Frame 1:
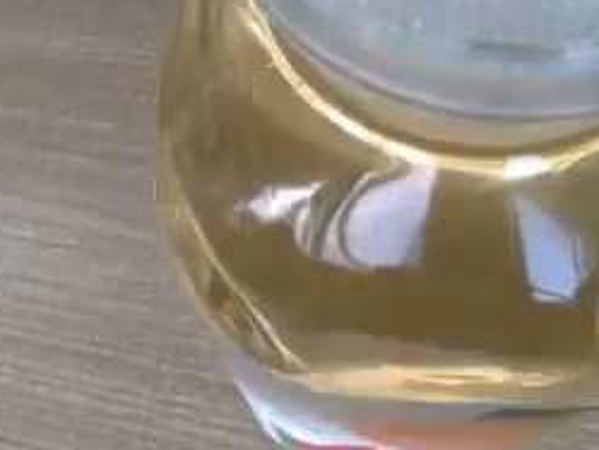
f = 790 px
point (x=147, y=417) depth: 8.2 inches
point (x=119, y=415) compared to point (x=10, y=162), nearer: point (x=119, y=415)
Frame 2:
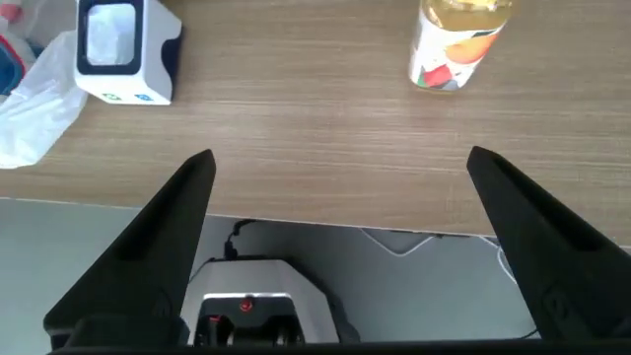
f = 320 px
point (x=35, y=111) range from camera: 14.5 inches
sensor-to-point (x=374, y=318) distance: 40.0 inches
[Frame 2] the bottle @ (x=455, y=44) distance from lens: 9.7 inches
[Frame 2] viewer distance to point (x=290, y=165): 14.5 inches
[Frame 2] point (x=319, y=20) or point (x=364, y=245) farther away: point (x=364, y=245)
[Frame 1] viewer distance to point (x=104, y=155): 9.4 inches
